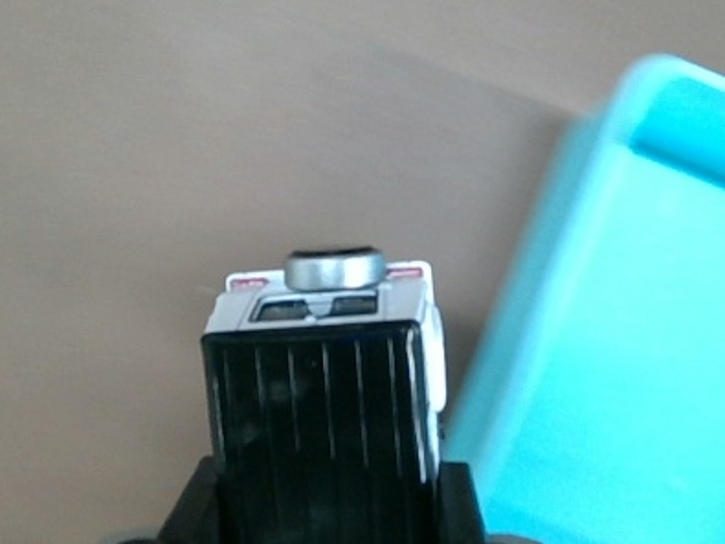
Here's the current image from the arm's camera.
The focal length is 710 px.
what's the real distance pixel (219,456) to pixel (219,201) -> 0.204 m.
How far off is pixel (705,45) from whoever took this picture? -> 0.322 m.
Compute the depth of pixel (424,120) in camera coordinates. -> 0.328 m.
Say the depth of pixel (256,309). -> 0.154 m.
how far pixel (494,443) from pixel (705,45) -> 0.212 m.
